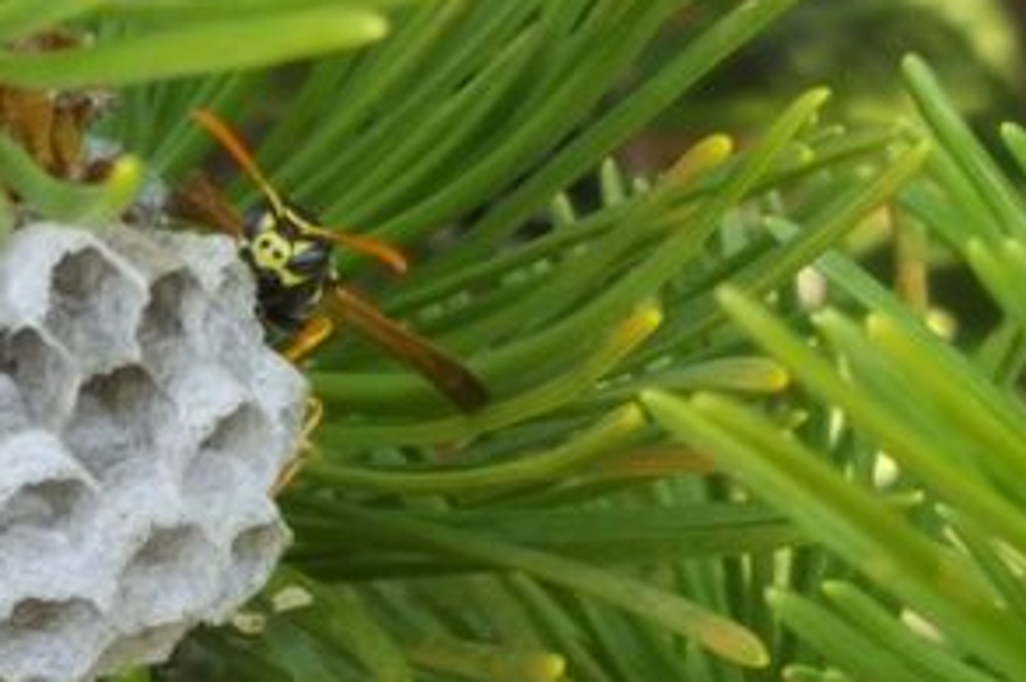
A string stretched from the spot at pixel x=407, y=529 to the wasp at x=316, y=278 would measure 0.5 inches.
Looking at the spot at pixel x=264, y=417 and the spot at pixel x=730, y=589, what sits nearer the lens is the spot at pixel x=264, y=417.
The range from the camera to the wasp at x=316, y=278 is 7.4 inches.
The range from the camera to the spot at pixel x=92, y=375 is 7.0 inches.
From where the picture was taken, the spot at pixel x=407, y=529 is about 7.6 inches away.
